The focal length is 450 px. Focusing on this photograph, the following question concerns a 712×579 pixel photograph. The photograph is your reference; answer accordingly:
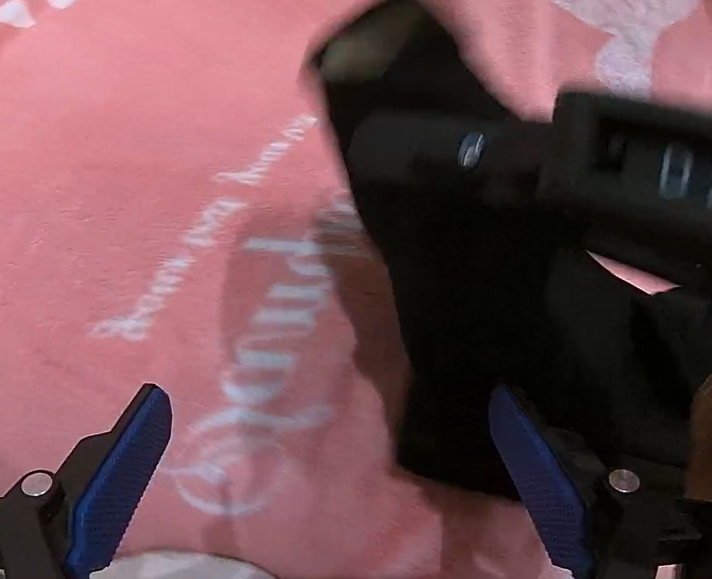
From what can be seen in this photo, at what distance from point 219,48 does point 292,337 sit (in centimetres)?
26.0

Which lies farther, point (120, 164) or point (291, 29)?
point (291, 29)

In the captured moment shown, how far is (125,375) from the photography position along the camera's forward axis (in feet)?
0.55

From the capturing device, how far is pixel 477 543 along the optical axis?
0.574 ft

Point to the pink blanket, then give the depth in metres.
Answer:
(36,179), 0.195 metres

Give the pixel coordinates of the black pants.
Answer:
[462, 326]

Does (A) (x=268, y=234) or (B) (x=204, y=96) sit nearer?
(A) (x=268, y=234)

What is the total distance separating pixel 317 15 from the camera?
0.38 m

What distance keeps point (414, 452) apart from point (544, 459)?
102mm

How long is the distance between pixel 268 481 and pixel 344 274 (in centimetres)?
10.4

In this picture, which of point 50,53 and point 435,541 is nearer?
point 435,541

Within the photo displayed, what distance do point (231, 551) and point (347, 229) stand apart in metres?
0.17

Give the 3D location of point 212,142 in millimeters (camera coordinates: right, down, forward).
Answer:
(-84, -86, 246)

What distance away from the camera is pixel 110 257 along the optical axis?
7.40 inches

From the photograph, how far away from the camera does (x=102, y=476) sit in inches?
2.90

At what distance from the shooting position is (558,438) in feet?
0.30

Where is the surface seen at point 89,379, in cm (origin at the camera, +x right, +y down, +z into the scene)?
(-11.0, 3.9, 16.2)

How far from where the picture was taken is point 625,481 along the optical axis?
7.2cm

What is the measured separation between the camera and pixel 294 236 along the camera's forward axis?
0.23 m
